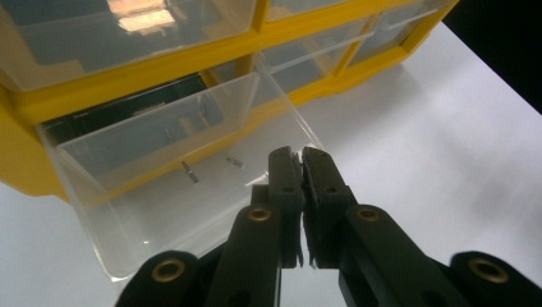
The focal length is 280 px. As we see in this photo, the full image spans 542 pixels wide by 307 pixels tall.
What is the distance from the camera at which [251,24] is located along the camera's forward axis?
0.158 m

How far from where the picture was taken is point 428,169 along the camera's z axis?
0.302 metres

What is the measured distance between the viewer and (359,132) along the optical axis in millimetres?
300

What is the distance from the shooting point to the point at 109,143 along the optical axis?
147 mm

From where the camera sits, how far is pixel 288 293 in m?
0.216

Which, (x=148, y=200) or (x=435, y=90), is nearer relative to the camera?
(x=148, y=200)

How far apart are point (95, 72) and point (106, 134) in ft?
0.104

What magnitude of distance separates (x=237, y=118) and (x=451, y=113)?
0.286 m

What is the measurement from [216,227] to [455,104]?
1.094ft

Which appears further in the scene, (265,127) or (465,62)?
(465,62)

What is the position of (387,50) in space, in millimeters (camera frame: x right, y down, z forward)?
(139, -123, 329)

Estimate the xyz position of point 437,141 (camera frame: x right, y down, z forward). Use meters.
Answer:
(0.194, -0.014, 0.322)

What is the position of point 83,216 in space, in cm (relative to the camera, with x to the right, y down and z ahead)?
(-7.9, 2.7, 11.6)

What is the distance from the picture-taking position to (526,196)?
1.044 feet

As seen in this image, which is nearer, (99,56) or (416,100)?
(99,56)

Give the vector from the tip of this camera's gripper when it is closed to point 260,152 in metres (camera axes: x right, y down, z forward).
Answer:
(-0.020, -0.008, 0.147)

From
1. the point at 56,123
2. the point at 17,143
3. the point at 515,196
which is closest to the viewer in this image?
the point at 17,143

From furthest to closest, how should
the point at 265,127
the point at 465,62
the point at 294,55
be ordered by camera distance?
the point at 465,62
the point at 265,127
the point at 294,55

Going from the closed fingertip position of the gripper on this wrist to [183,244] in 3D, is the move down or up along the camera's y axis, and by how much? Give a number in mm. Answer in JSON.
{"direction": "down", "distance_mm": 63}

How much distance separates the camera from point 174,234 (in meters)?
0.214

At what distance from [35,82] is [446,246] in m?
0.331

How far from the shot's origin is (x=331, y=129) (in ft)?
0.961

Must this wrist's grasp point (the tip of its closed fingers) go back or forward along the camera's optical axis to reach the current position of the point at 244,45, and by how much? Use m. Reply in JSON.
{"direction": "forward", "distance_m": 0.043}

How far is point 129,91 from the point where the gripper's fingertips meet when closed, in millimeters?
91

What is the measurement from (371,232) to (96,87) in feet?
0.418

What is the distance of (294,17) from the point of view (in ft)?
0.565

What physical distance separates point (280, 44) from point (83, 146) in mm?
123
